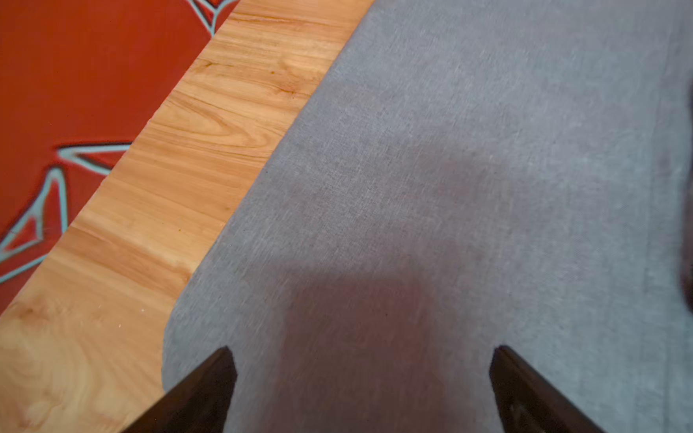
Does the point at [652, 236] lie beyond 300 millimeters of the camera? Return a boolean.

false

Does the point at [102, 176] lie beyond 610 millimeters of the camera? Return a boolean.

false

Does the point at [479, 414] lie beyond 200 millimeters of the camera? Return a boolean.

false

Does the point at [300, 307] lie beyond 220 millimeters of the camera? Return a boolean.

false

Does the point at [648, 123] lie beyond 70 millimeters of the camera? Return a boolean.

true

Does the point at [499, 27] lie beyond 360 millimeters of the camera? Return a boolean.

false

How much distance separates the camera from the point at [479, 49], in mm? A rough figure will do.

~184 millimeters

I want to know how far the point at [479, 414] is from the point at [479, 49]. Give it in mm. A rough figure will do.

~209 millimeters

